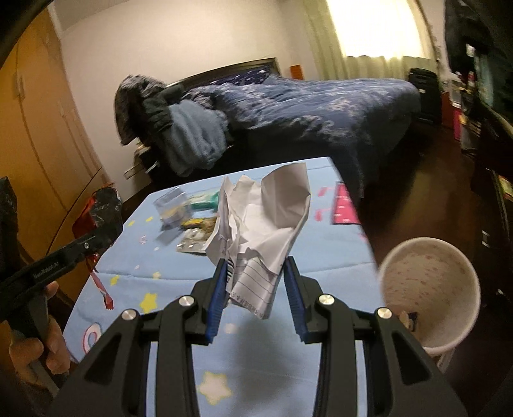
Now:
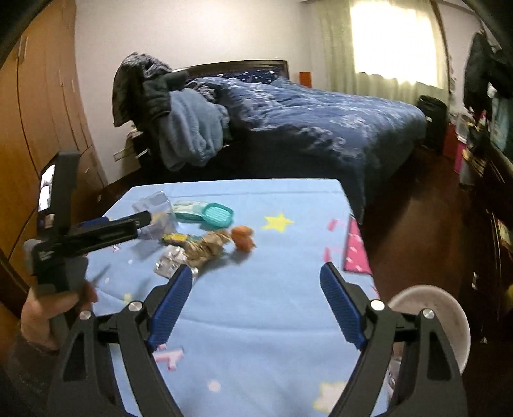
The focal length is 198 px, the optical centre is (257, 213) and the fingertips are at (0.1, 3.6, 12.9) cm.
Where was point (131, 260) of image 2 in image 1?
[157, 247]
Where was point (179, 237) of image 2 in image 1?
[196, 221]
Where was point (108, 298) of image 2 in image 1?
[139, 280]
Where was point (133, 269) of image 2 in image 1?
[159, 253]
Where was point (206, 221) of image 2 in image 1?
[216, 206]
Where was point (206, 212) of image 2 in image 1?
[215, 199]
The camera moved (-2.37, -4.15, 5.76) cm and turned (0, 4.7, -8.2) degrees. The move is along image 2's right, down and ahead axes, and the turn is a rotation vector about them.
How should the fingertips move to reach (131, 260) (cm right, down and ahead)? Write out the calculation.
Match in image 1: (157, 247)
Lens distortion: too large to triangulate
Depth ≈ 27.4 cm
Right of the camera ≈ -21.0 cm
Down from the camera ≈ 7.9 cm
Offset = (right, down, depth) − fingertips = (-21.0, 7.9, 27.4) − (0.1, 3.6, 12.9) = (-21.1, 4.3, 14.5) cm
Would closing now pinch that exact spot? no
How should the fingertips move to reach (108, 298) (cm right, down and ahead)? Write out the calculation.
Match in image 1: (139, 280)
Lens distortion: too large to triangulate
Depth ≈ 21.2 cm
Right of the camera ≈ -22.3 cm
Down from the camera ≈ 12.8 cm
Offset = (right, down, depth) − fingertips = (-22.3, 12.8, 21.2) − (0.1, 3.6, 12.9) = (-22.4, 9.2, 8.3) cm
Would closing now pinch that exact spot? no
